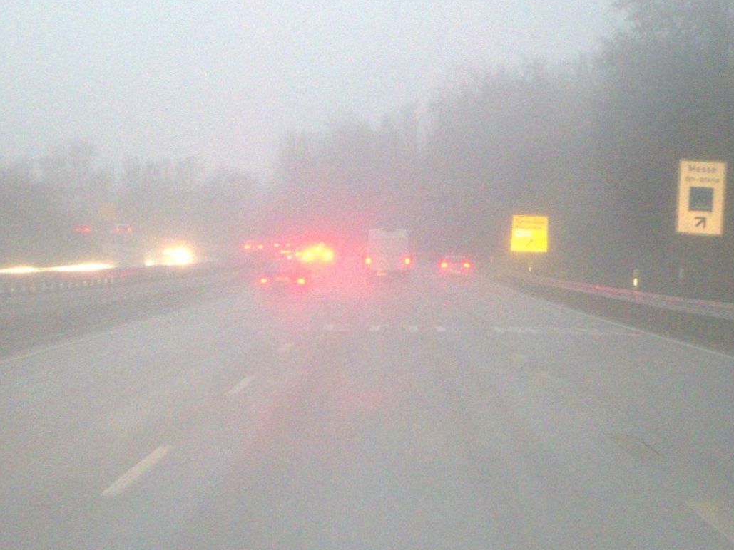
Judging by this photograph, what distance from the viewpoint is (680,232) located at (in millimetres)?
61626

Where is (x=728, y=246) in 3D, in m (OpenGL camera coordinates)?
(9.14, 0.71, -61.57)

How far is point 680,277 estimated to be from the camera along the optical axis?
61.7 metres

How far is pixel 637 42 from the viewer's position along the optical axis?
6157 cm

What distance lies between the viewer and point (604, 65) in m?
61.7

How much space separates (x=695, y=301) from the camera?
61.7m

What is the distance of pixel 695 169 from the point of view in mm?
61573

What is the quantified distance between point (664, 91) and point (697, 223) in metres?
3.42

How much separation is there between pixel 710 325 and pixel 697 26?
7498 mm

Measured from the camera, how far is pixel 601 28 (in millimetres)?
61579

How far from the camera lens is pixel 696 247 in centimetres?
6157

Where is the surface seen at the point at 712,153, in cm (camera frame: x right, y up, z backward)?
(871, 304, -6150)

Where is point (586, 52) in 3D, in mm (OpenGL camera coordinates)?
(5542, 5591, -61669)

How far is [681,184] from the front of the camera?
202 feet
